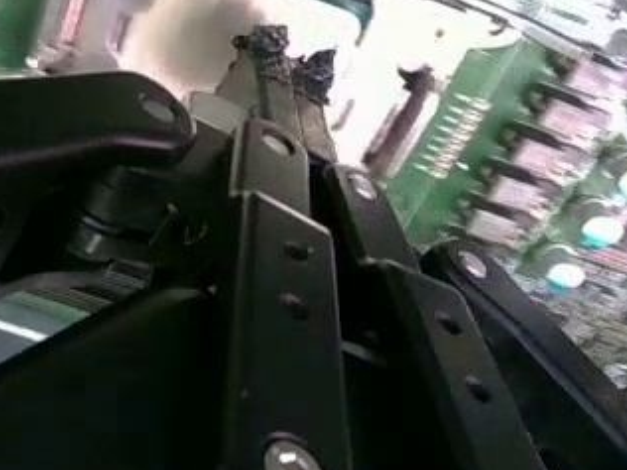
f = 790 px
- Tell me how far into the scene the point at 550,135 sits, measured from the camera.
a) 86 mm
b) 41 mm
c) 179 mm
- c
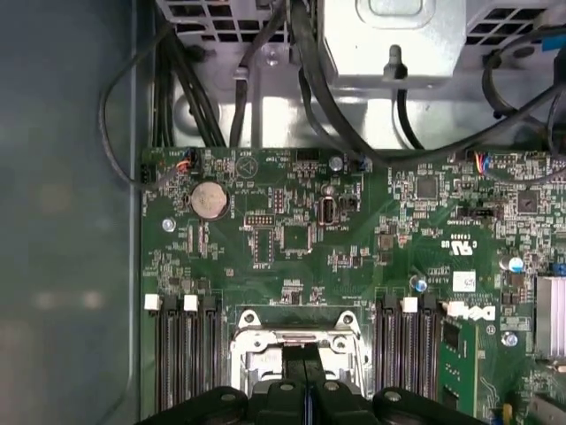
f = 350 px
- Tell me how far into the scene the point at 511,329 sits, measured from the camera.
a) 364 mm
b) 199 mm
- b
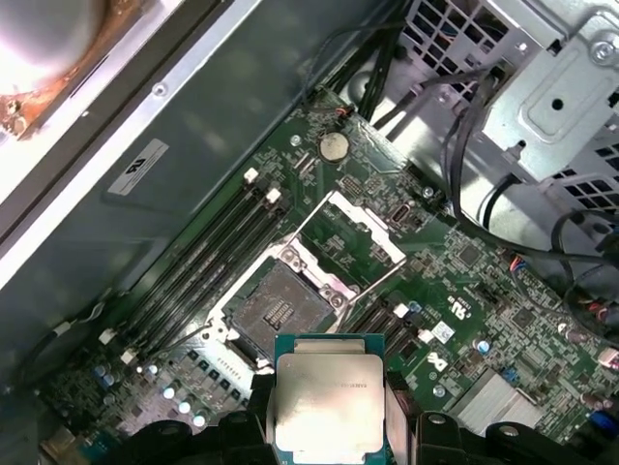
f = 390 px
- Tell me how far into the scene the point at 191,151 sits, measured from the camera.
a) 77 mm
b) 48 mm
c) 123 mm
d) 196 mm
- d
